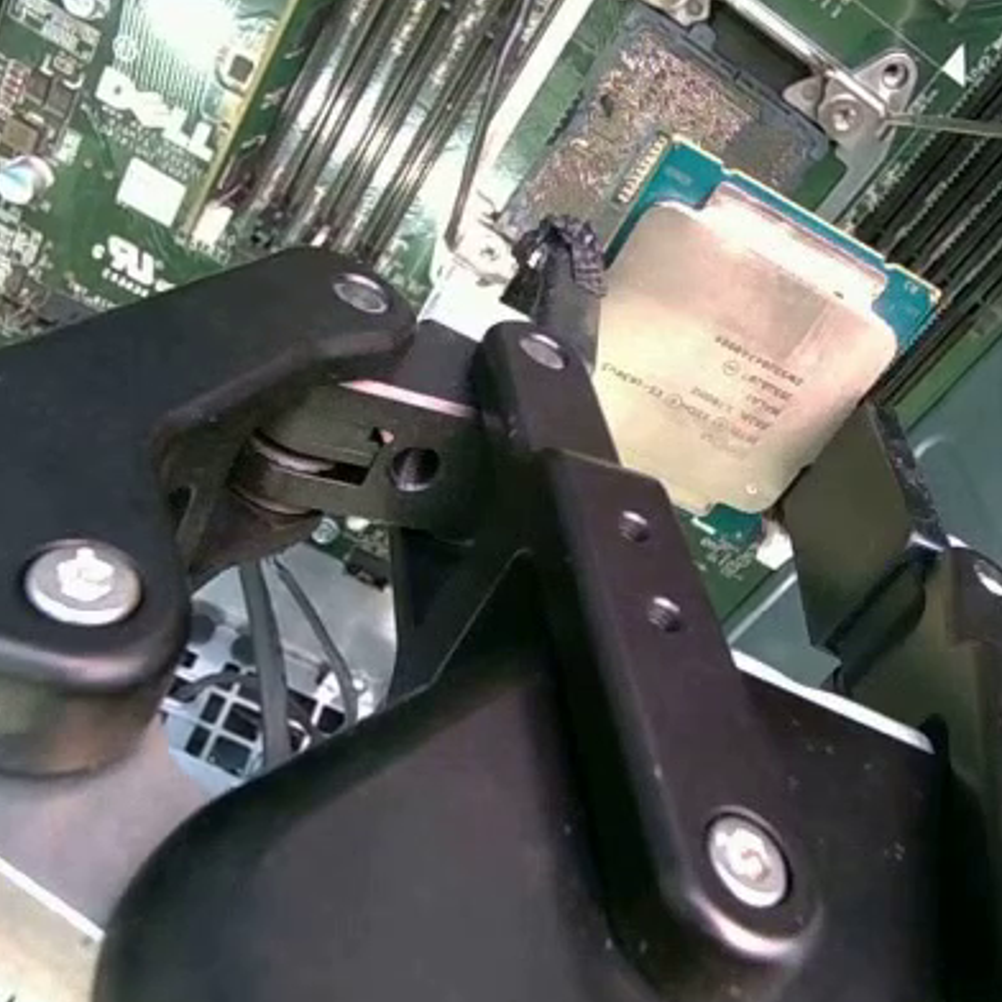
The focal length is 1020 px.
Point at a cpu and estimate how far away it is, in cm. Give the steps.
Pixel: (752, 356)
Endpoints: (609, 275), (842, 418)
Size in the image = √((842 - 609)² + (418 - 275)²) = 273 px
Physical size ≈ 4.3 cm
Depth = focal length × physical size / size in the image = 1020 × 4.3 / 273 = 16.1 cm
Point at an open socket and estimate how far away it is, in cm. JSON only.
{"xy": [678, 100], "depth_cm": 21.7}
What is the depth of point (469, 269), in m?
0.23
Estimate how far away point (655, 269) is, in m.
0.14
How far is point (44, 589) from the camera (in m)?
0.06
